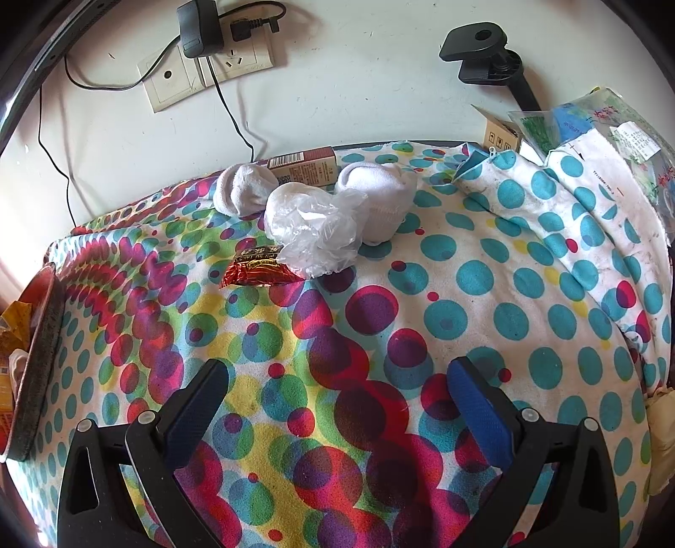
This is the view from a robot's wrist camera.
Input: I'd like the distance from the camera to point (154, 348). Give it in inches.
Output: 5.7
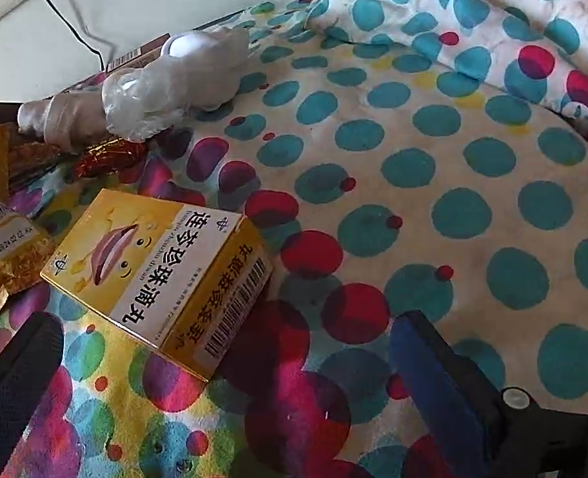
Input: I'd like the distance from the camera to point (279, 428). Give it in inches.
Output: 4.5
